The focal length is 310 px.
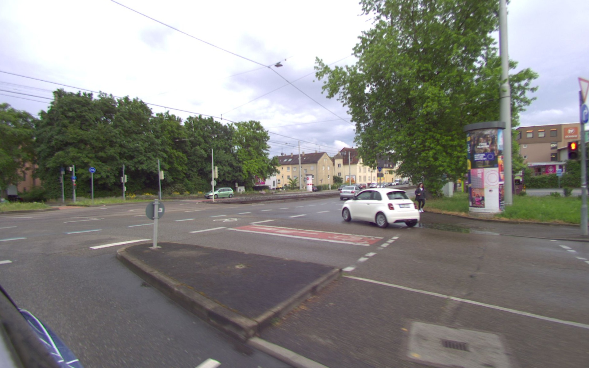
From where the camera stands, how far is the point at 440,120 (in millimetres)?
18466

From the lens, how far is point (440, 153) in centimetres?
1791

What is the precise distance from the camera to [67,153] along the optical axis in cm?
3436

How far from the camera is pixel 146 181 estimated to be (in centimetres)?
4054

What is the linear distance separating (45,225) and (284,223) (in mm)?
9464

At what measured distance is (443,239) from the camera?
30.5 ft

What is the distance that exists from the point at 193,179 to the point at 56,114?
19211 mm

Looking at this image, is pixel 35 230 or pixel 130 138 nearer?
pixel 35 230

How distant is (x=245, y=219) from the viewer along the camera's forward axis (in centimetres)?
1418

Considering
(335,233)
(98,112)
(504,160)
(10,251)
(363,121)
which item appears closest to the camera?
(10,251)

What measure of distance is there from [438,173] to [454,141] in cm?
204

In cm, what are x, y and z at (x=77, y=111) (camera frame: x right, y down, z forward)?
(-2449, -805, 3531)

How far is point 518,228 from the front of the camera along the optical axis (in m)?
11.0

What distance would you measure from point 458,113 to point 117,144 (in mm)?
35907

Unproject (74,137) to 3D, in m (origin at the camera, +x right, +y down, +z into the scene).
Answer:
(-23.80, -4.92, 33.76)

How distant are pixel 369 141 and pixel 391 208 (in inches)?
420

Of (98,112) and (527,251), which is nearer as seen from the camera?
(527,251)

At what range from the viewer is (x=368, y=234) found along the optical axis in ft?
33.6

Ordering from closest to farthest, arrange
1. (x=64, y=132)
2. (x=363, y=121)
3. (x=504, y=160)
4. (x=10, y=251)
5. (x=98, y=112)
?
1. (x=10, y=251)
2. (x=504, y=160)
3. (x=363, y=121)
4. (x=64, y=132)
5. (x=98, y=112)

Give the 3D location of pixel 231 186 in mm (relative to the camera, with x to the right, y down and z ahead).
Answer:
(-10713, 624, 55622)

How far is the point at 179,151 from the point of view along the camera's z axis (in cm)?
4784

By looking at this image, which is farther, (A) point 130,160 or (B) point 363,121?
(A) point 130,160

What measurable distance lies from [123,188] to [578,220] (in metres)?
43.3
